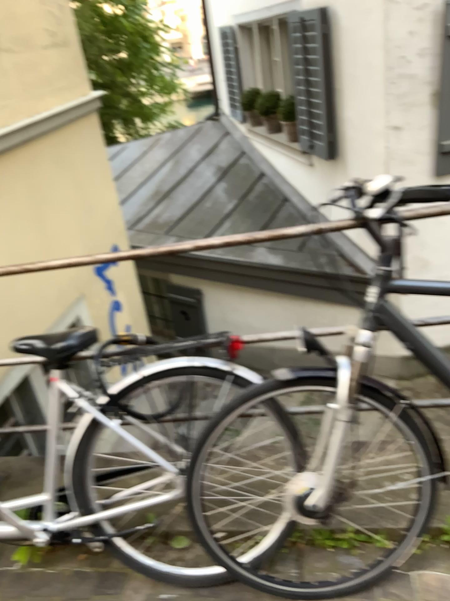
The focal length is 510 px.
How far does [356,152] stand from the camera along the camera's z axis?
422 cm

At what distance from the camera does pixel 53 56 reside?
325 centimetres

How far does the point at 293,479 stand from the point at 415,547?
1.42 feet

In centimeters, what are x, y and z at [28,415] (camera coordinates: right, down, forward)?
(-116, 69, 298)

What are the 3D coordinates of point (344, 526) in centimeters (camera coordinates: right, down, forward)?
(38, 73, 163)

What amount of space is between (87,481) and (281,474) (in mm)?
597

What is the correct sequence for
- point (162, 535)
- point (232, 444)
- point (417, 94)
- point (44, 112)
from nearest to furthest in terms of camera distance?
1. point (162, 535)
2. point (232, 444)
3. point (44, 112)
4. point (417, 94)

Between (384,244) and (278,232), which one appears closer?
(384,244)

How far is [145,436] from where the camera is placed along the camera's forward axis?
161cm

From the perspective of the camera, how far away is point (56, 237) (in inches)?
128

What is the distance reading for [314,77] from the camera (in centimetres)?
436

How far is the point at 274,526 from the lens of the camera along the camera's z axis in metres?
1.56

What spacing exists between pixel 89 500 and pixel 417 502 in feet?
3.14

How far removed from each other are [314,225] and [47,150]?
8.00 feet

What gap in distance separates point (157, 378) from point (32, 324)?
1729mm

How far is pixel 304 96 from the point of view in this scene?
456 cm

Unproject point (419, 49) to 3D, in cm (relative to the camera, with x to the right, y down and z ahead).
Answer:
(135, -173, 352)

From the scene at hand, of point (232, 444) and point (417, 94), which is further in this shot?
point (417, 94)

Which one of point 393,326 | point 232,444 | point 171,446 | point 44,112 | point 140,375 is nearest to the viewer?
point 393,326

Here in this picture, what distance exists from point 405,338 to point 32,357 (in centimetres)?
104

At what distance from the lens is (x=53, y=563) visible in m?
1.74

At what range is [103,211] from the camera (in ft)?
12.9

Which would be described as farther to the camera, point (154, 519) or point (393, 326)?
point (154, 519)
